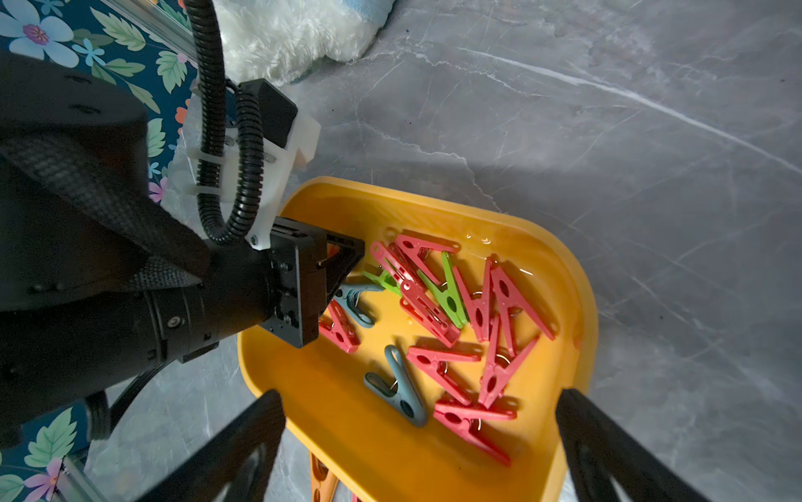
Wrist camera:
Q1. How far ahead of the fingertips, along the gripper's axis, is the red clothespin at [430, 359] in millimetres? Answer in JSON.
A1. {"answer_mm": 86}

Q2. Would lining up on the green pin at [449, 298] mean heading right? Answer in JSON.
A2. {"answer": true}

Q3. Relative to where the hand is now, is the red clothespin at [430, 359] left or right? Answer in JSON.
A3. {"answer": "right"}

